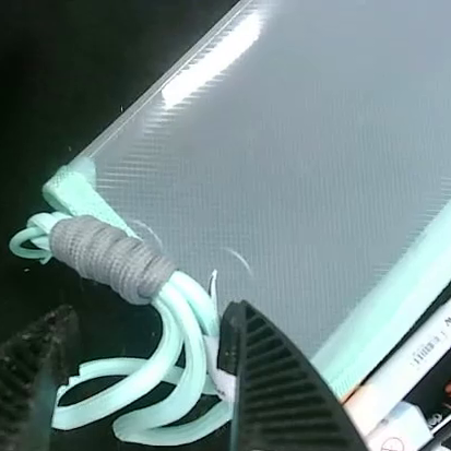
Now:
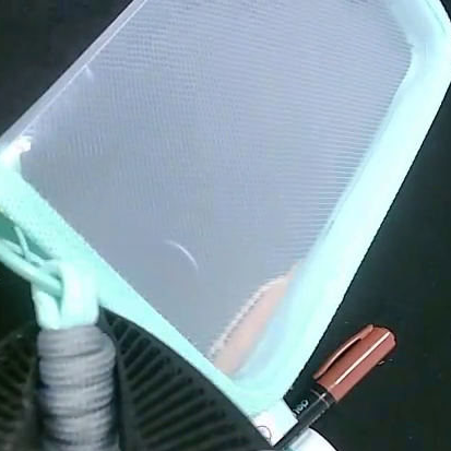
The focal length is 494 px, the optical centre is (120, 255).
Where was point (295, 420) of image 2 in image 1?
[430, 435]
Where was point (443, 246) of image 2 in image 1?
out of view
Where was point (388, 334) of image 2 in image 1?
out of view
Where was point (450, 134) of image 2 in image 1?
out of view
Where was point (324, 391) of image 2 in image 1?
out of view
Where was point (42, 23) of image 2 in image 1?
out of view
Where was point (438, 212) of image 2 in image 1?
out of view
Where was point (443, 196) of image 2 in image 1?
out of view
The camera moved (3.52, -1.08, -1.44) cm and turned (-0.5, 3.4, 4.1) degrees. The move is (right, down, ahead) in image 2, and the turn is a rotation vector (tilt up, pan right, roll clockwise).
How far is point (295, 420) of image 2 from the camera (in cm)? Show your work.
Match in image 1: (430, 435)
Lens distortion: small
With the camera's turn undone = (430, 435) rotated by (0.5, -3.4, -4.1) degrees = (401, 403)
Shift in x = 401 - 295 = 106 px
Pixels from centre = 401 - 120 = 281 px
Depth = (focal length * move right - pixels from centre * move ahead) / shift = (494 * 3.52 - 281 * (-1.44)) / 106 = (1738.88 - (-404.64)) / 106 = 2143.52 / 106 = 20.2 cm
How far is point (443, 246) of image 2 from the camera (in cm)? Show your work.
Match in image 1: out of view, so can't triangulate
Depth ~ 23.7 cm
